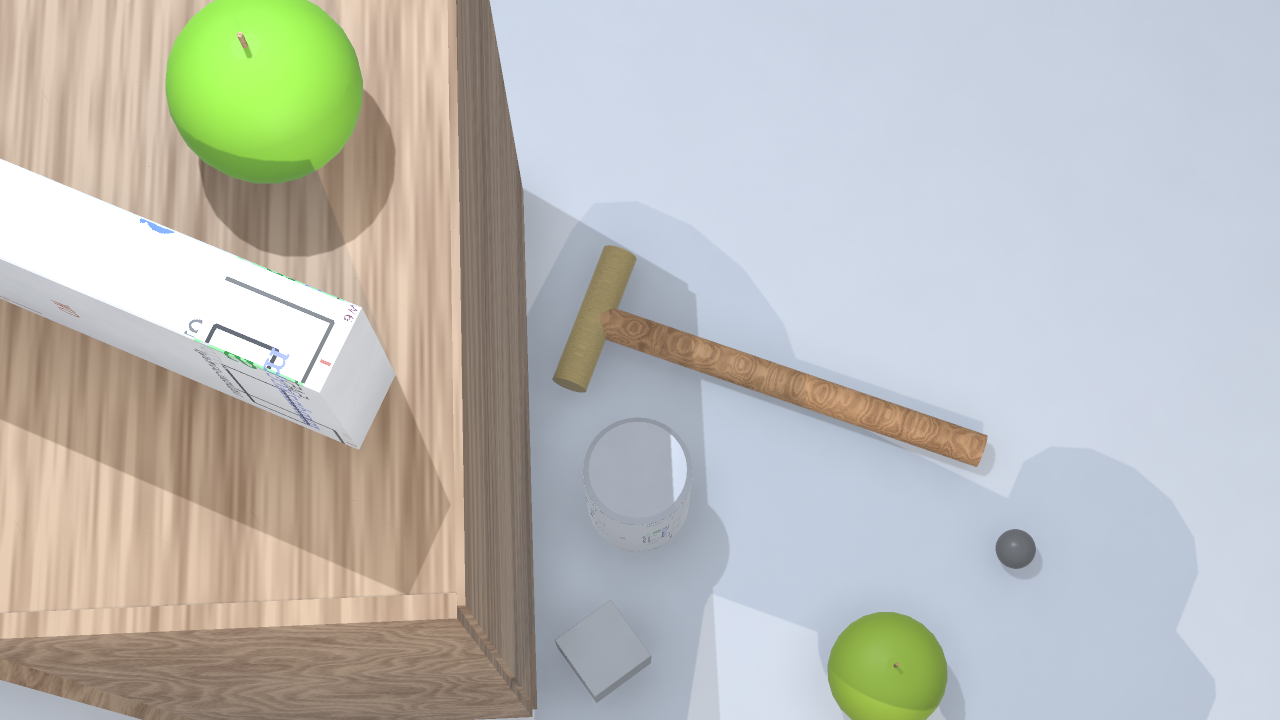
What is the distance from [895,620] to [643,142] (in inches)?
16.63

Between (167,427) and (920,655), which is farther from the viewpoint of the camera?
(920,655)

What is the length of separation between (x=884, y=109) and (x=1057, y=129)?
0.136 metres

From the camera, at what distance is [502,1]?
135.3cm

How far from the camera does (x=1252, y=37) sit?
4.408ft

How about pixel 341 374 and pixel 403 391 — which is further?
pixel 403 391

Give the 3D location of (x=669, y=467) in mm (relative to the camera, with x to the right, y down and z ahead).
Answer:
(20, 72, 1132)

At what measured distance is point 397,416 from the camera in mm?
730

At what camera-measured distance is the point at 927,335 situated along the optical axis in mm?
1273

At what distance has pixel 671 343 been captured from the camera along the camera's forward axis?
1.245 metres

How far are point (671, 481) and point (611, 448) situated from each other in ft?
0.152

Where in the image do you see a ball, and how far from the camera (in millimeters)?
(1015, 549), 1199 millimeters

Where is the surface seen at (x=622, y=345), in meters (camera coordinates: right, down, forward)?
(-0.013, -0.011, 1.262)

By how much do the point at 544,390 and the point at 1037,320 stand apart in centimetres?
37.6

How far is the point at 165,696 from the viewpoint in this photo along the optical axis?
0.951m

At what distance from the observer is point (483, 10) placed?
3.154ft

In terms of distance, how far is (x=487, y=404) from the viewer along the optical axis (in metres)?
0.869

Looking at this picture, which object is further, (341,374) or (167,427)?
(167,427)
